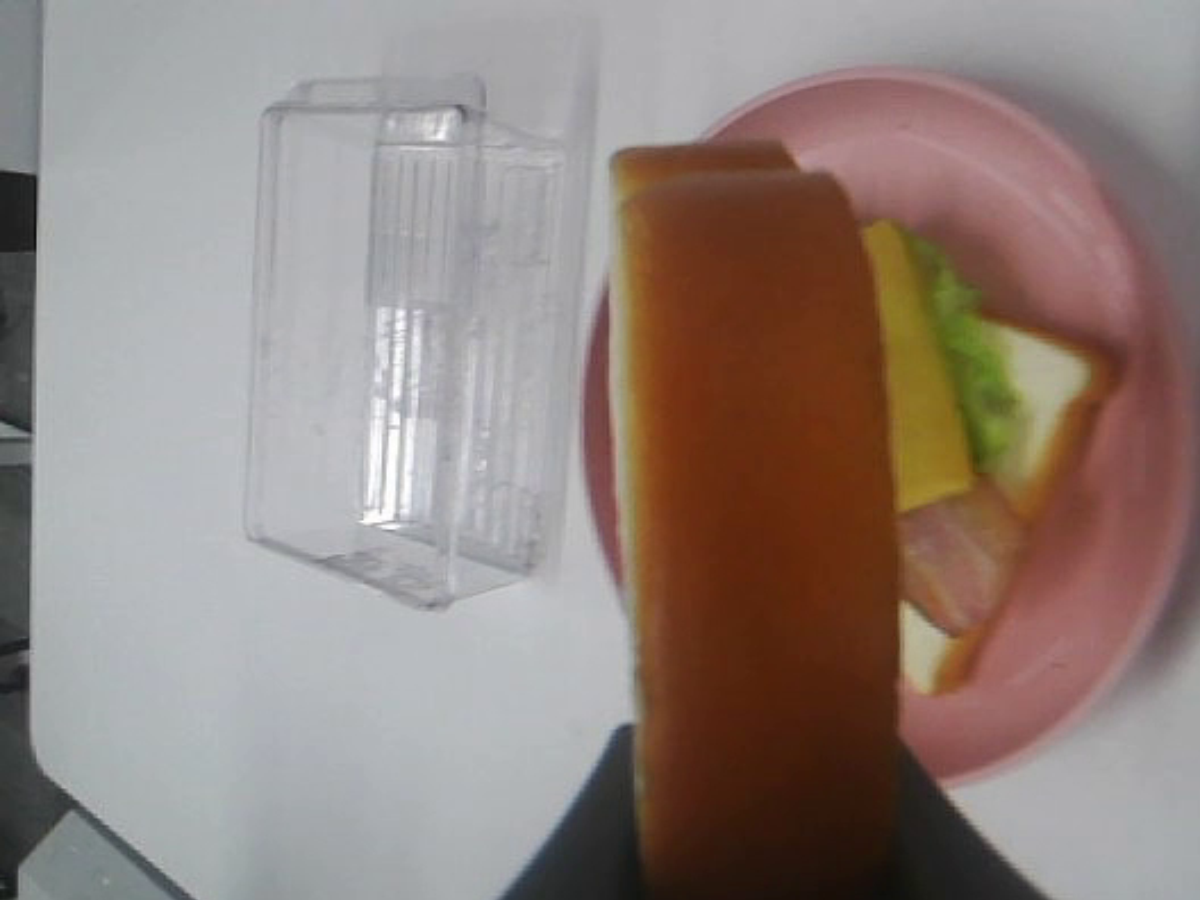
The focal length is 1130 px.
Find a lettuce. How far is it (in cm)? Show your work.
Location: (987, 396)
Edge pixels: (942, 250), (1004, 452)
Size in pixels = sqrt((1004 - 942)^2 + (452 - 250)^2) = 211 px
True size ≈ 6.0 cm
Distance from the camera = focal length * true size / size in pixels = 1130 * 6.0 / 211 = 32.1 cm
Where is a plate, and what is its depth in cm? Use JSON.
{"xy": [926, 148], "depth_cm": 33.2}
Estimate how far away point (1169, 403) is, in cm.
28.2
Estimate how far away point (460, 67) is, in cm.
47.0
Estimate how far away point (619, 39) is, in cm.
41.5
